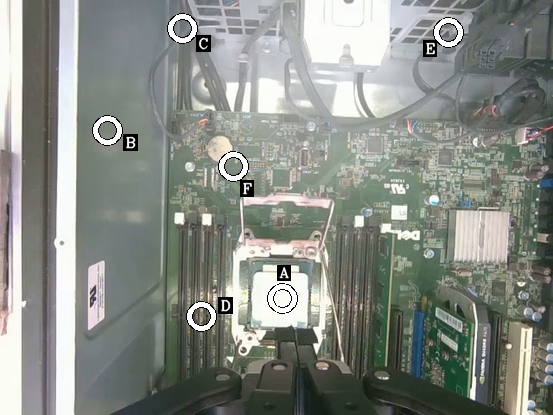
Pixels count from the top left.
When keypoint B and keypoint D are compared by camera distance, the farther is keypoint D.
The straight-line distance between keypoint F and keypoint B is 4.7 inches.
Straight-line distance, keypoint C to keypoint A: 8.6 inches.
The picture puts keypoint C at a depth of 10.0 inches.
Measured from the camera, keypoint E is 10.2 inches away.
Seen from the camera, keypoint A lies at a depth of 10.7 inches.
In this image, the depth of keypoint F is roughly 10.8 inches.
